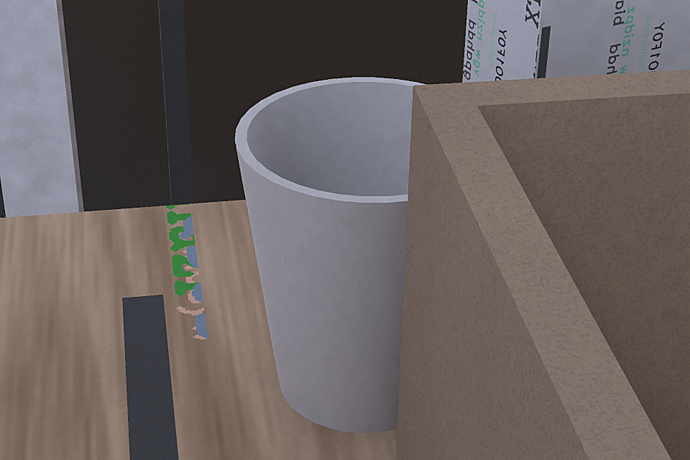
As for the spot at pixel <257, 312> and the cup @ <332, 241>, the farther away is the spot at pixel <257, 312>.
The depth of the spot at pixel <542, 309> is 20.8 centimetres.
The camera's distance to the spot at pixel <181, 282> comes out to 42.6 centimetres.
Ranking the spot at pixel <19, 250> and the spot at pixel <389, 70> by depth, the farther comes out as the spot at pixel <389, 70>.
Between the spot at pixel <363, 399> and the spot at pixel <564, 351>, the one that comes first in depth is the spot at pixel <564, 351>.
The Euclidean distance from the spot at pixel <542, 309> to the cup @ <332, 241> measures 11.9 centimetres.
